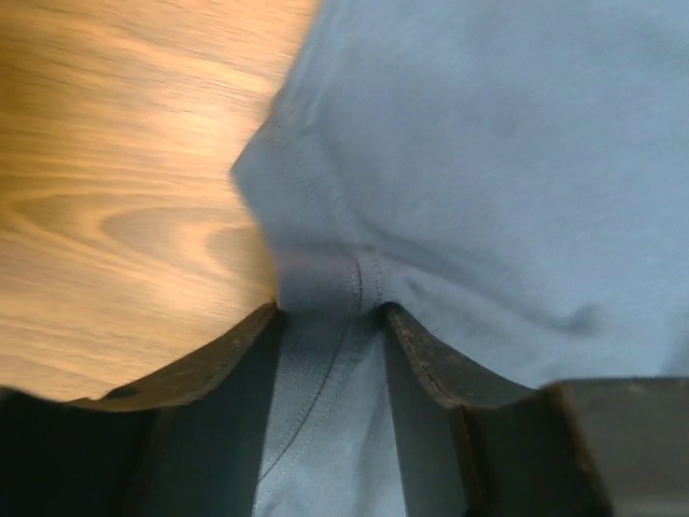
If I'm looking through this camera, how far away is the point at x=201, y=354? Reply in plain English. I'd say 9.5 cm.
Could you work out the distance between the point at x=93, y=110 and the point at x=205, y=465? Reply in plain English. ~11.6 cm
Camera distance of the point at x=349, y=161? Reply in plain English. Looks like 13.8 cm.
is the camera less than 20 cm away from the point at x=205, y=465 Yes.
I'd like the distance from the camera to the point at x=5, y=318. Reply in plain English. About 14.8 cm.
